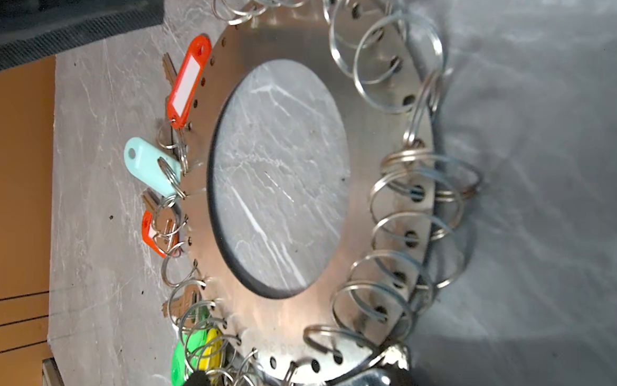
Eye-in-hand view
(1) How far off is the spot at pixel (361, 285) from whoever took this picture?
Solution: approximately 10.9 cm
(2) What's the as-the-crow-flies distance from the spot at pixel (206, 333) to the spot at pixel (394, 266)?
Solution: approximately 10.6 cm
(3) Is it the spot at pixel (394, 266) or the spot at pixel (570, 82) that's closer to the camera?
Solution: the spot at pixel (570, 82)
